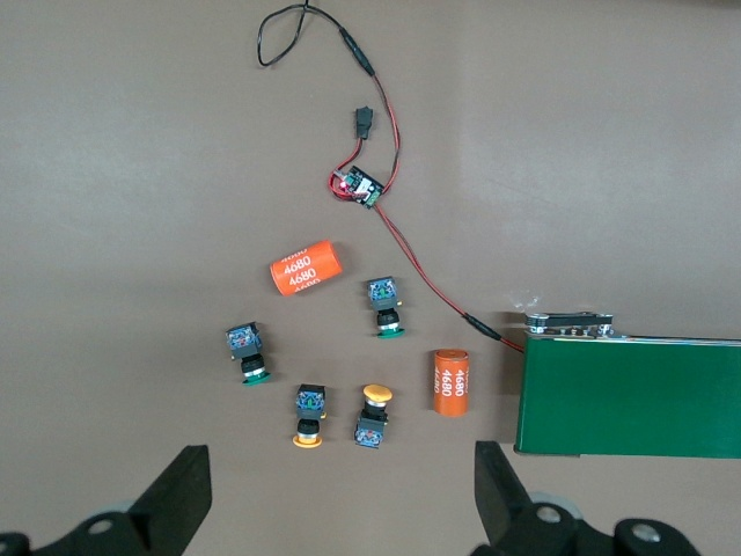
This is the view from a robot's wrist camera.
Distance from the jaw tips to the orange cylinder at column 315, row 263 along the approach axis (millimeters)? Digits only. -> 396
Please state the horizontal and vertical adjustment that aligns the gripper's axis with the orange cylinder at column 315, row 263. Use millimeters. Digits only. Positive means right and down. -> (-63, -52)
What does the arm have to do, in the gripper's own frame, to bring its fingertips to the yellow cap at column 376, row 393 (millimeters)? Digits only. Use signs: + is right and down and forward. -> (+13, +122, +424)
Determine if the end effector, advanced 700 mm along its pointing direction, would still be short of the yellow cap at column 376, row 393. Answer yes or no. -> No
